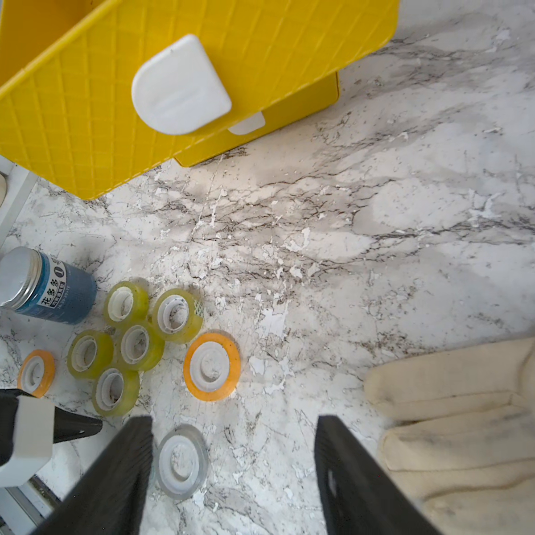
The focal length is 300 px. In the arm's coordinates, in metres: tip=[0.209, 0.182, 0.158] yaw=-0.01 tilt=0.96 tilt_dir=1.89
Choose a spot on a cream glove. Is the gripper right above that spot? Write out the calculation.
Cream glove: at (512, 416)
Spot straight below the gripper: (313, 421)
Error right in the picture ~ 0.116 m
Error up in the picture ~ 0.005 m
Picture right, in the arm's axes = (cos(yaw), sin(yaw)) = (cos(-0.01), sin(-0.01)) = (1.000, -0.010)
Picture up, in the arm's axes = (-sin(yaw), cos(yaw)) = (0.010, 1.000)
Move = error right * picture right + error up * picture up = 0.116 * (1.000, -0.010) + 0.005 * (0.010, 1.000) = (0.116, 0.004) m
Goal = tip + move = (0.209, 0.182) + (0.116, 0.004) = (0.325, 0.186) m
Length of the move = sqrt(0.116**2 + 0.004**2) = 0.116 m
Lined up (within 0.02 m)? 0.116 >= 0.02, so no
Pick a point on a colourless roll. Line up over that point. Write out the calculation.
Colourless roll: at (181, 460)
Spot straight below the gripper: (313, 421)
Error right in the picture ~ -0.113 m
Error up in the picture ~ -0.030 m
Picture right, in the arm's axes = (cos(yaw), sin(yaw)) = (cos(-0.01), sin(-0.01)) = (1.000, -0.010)
Picture up, in the arm's axes = (-sin(yaw), cos(yaw)) = (0.010, 1.000)
Move = error right * picture right + error up * picture up = -0.113 * (1.000, -0.010) + (-0.030) * (0.010, 1.000) = (-0.113, -0.029) m
Goal = tip + move = (0.209, 0.182) + (-0.113, -0.029) = (0.096, 0.153) m
Length of the move = sqrt((-0.113)**2 + (-0.029)**2) = 0.117 m
Already lined up (within 0.02 m)? 0.117 >= 0.02, so no
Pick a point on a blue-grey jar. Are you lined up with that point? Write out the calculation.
Blue-grey jar: at (44, 290)
Spot straight below the gripper: (313, 421)
Error right in the picture ~ -0.247 m
Error up in the picture ~ 0.111 m
Picture right, in the arm's axes = (cos(yaw), sin(yaw)) = (cos(-0.01), sin(-0.01)) = (1.000, -0.010)
Picture up, in the arm's axes = (-sin(yaw), cos(yaw)) = (0.010, 1.000)
Move = error right * picture right + error up * picture up = -0.247 * (1.000, -0.010) + 0.111 * (0.010, 1.000) = (-0.246, 0.113) m
Goal = tip + move = (0.209, 0.182) + (-0.246, 0.113) = (-0.037, 0.295) m
Length of the move = sqrt((-0.246)**2 + 0.113**2) = 0.271 m
Lined up (within 0.02 m)? 0.271 >= 0.02, so no
